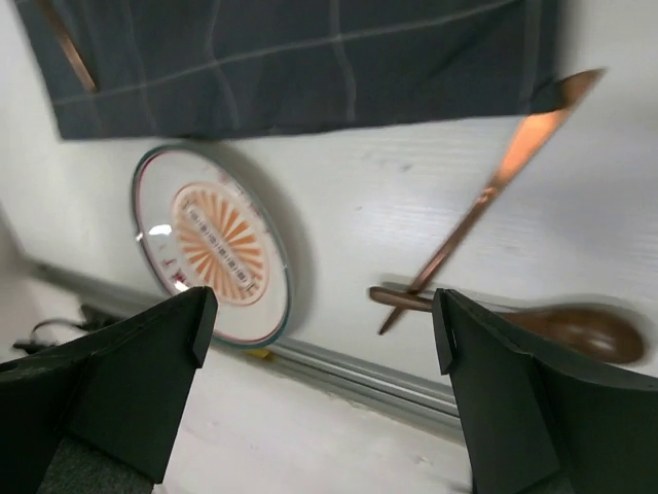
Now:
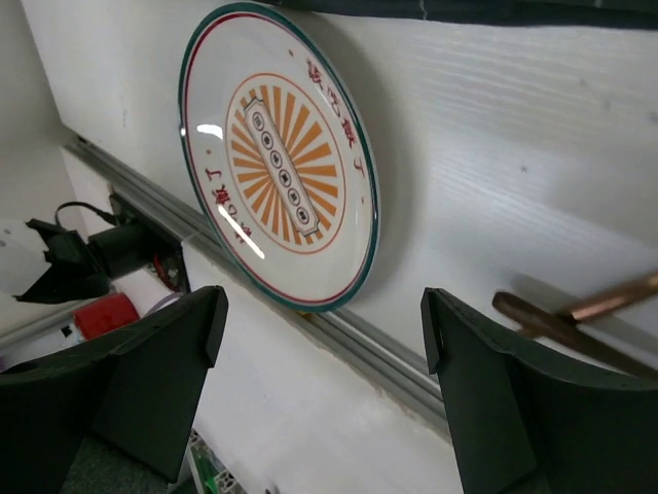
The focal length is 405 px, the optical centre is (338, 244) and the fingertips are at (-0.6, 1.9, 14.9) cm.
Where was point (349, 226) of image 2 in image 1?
[274, 274]
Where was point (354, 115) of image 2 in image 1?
[254, 199]
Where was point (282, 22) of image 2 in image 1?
[195, 152]
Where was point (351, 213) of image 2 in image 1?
[272, 264]
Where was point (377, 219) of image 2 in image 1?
[286, 264]
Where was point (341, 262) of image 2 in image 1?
[273, 303]
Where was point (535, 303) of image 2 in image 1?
[393, 288]
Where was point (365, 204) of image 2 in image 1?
[277, 255]
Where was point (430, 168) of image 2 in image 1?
[310, 221]
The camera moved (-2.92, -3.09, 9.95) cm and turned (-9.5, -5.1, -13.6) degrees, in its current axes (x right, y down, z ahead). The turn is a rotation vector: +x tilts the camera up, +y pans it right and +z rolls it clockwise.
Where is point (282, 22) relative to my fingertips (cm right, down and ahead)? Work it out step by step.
In image 1: (195, 152)
Lens distortion: small
Corrected for the turn = (195, 152) rotated by (9.5, 5.1, 13.6) degrees = (261, 53)
Disparity in y = 53 - 22 = 31 px
Pixels from centre = 53 - 244 = -191 px
Depth = (focal length * move down - pixels from centre * move ahead) / disparity = (405 * (-3.09) - (-191) * 9.95) / 31 = (-1251.45 - (-1900.45)) / 31 = 649 / 31 = 20.9 cm
Right of the camera = (x - centre x) * depth / focal length = (282 - 338) * 20.9 / 405 = -2.9 cm
Down from the camera = (y - centre y) * depth / focal length = (22 - 244) * 20.9 / 405 = -11.5 cm
Offset = (right, down, depth) - fingertips = (-2.9, -11.5, 20.9) - (-0.6, 1.9, 14.9) = (-2.3, -13.4, 6.0) cm
Would the fingertips close on that exact spot? no
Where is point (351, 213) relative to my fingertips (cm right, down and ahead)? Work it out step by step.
In image 1: (272, 264)
Lens distortion: small
Corrected for the turn = (272, 264) rotated by (9.5, 5.1, 13.6) degrees = (313, 185)
Disparity in x = 313 - 351 = -38 px
Pixels from centre = 313 - 338 = -25 px
Depth = (focal length * move right - pixels from centre * move ahead) / disparity = (405 * (-2.92) - (-25) * 9.95) / (-38) = (-1182.6 - (-248.75)) / (-38) = -933.85 / (-38) = 24.6 cm
Right of the camera = (x - centre x) * depth / focal length = (351 - 338) * 24.6 / 405 = 0.8 cm
Down from the camera = (y - centre y) * depth / focal length = (213 - 244) * 24.6 / 405 = -1.9 cm
Offset = (right, down, depth) - fingertips = (0.8, -1.9, 24.6) - (-0.6, 1.9, 14.9) = (1.4, -3.8, 9.7) cm
Would the fingertips close on that exact spot? no
